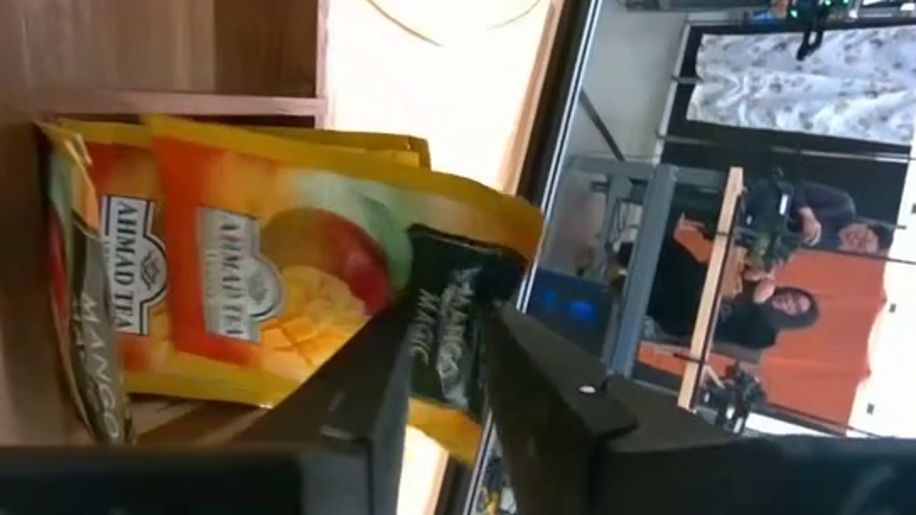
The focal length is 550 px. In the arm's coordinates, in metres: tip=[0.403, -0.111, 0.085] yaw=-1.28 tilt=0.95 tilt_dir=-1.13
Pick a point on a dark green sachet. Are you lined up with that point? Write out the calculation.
Dark green sachet: pixel (447, 330)
Spot straight below the gripper: (190, 260)
Gap right in the picture: about -0.007 m, after correcting for the viewing angle (in raw pixels, the point is right of the landing spot)
Gap up in the picture: about 0.003 m
Picture right, in the arm's axes = (cos(yaw), sin(yaw)) = (cos(-1.28), sin(-1.28)) = (0.287, -0.958)
Picture up, in the arm's axes = (-sin(yaw), cos(yaw)) = (0.958, 0.287)
Move = gap right * picture right + gap up * picture up = -0.007 * (0.287, -0.958) + 0.003 * (0.958, 0.287) = (0.001, 0.008) m
Goal = tip + move = (0.403, -0.111) + (0.001, 0.008) = (0.404, -0.103) m
Length of the move = sqrt(0.001^2 + 0.008^2) = 0.008 m
Lined up (within 0.02 m)? 0.008 < 0.02, so yes
